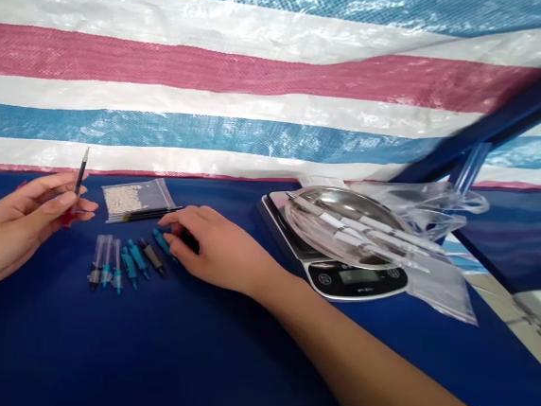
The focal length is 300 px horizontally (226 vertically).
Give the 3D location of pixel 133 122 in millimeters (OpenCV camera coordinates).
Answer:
(-183, -151, 377)

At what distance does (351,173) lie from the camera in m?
0.588

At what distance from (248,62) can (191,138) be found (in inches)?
6.49

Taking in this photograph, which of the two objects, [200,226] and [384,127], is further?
[384,127]

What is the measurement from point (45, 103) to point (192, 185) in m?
0.289

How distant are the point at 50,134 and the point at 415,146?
0.547 m

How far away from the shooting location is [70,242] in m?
0.319

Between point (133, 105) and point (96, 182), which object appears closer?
point (133, 105)

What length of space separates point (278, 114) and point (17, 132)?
38.5cm

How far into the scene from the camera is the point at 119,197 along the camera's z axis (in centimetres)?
39.6

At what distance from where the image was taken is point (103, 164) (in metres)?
0.419

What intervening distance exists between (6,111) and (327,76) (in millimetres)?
424

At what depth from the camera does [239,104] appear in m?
0.408

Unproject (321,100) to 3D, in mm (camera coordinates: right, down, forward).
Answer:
(67, -183, 443)

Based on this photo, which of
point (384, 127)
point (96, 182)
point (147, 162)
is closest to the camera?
point (96, 182)

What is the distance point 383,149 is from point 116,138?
0.400 m

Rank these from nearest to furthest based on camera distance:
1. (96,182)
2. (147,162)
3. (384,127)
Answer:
(96,182) < (147,162) < (384,127)

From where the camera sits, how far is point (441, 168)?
592 mm

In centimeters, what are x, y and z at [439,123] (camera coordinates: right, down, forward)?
(20.9, -14.3, 49.8)

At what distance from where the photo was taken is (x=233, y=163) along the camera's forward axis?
493 mm

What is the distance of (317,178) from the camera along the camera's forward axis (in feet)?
1.873

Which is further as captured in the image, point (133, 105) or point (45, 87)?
point (133, 105)

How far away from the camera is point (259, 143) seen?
0.478m
